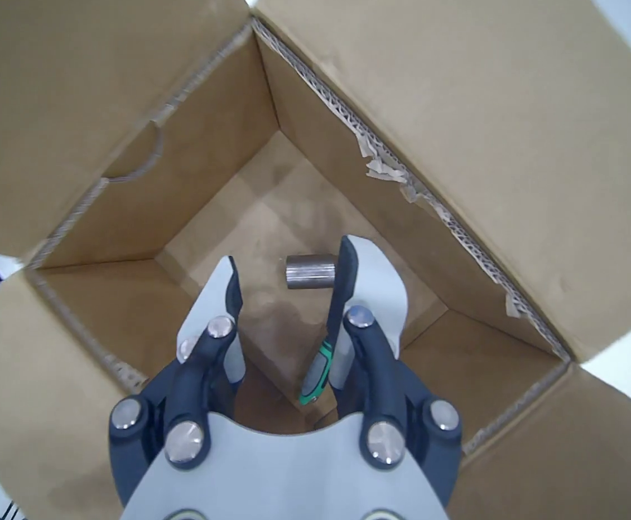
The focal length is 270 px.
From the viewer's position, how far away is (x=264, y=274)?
0.319 m

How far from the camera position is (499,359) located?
0.217 meters

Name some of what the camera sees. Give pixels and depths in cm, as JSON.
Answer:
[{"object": "short metal cylinder", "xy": [311, 272], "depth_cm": 29.2}]

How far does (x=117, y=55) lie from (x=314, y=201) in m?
0.220

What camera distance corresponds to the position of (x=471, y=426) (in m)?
0.192

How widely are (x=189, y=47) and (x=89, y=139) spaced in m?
0.078

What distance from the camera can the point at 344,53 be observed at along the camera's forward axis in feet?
0.486

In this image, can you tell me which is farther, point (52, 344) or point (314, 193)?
point (314, 193)

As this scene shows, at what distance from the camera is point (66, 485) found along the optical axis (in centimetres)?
15.9

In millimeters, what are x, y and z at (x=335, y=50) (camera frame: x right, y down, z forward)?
(12, -122, 148)

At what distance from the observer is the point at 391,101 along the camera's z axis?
0.151 meters

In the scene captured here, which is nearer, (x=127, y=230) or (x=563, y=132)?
(x=563, y=132)

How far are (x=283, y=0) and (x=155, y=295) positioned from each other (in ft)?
0.885

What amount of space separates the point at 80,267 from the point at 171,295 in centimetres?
9.6

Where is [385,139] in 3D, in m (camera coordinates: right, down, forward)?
(0.041, -0.070, 0.156)

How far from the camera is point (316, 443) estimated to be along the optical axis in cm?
5.8

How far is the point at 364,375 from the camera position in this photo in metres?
0.074

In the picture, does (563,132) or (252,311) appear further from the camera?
(252,311)
